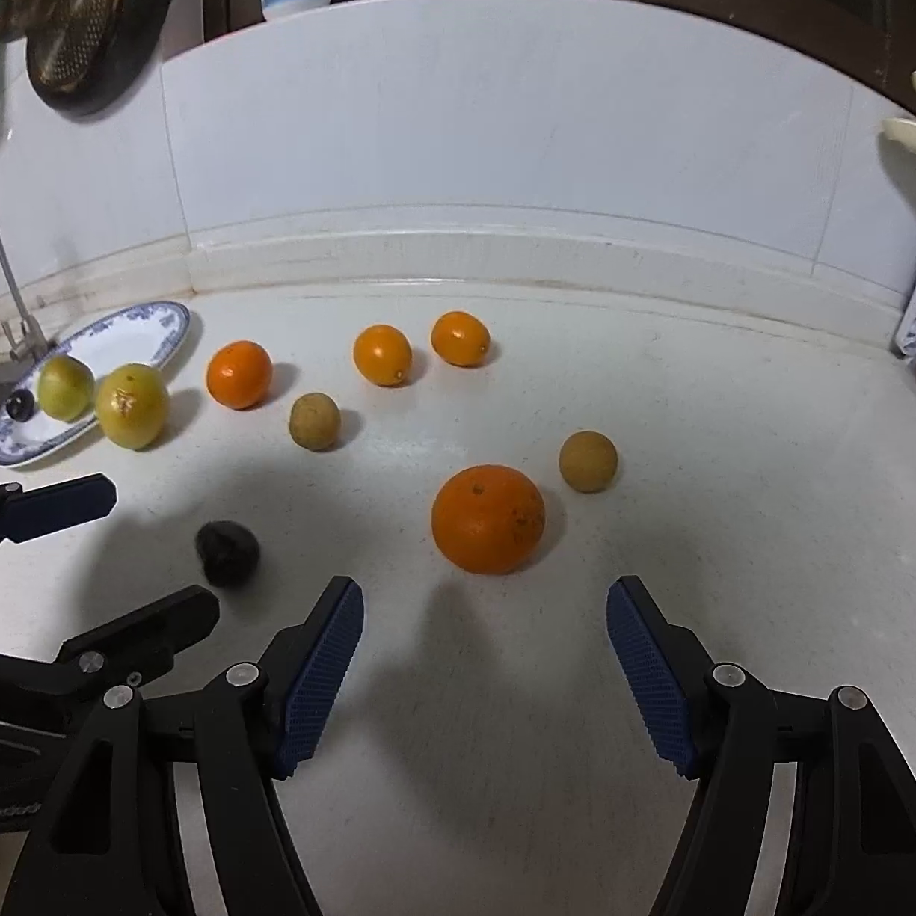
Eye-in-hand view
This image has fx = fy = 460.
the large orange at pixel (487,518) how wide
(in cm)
4.0 cm

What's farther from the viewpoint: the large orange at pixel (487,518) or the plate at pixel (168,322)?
the plate

